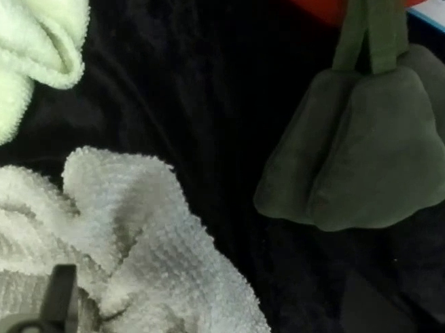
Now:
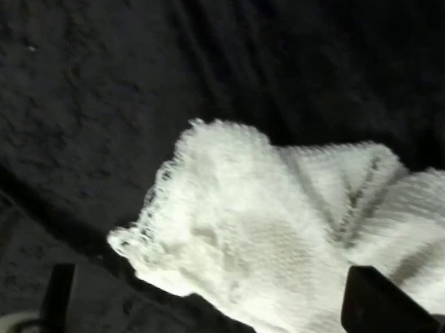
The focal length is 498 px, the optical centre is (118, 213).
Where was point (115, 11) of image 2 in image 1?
hidden
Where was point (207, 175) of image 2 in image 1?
out of view
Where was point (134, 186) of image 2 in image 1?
out of view
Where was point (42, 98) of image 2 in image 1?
hidden
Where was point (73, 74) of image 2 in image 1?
hidden
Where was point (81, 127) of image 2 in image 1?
hidden
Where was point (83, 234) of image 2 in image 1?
out of view
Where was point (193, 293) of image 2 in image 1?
out of view
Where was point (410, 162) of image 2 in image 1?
out of view
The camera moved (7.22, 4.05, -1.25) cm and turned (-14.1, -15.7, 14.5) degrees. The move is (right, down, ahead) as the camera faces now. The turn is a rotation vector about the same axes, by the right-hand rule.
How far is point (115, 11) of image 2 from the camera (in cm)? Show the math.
Match in image 1: hidden, so can't triangulate
Depth: about 26.7 cm
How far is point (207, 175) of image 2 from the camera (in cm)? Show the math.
Match in image 1: out of view, so can't triangulate
Depth: about 26.0 cm
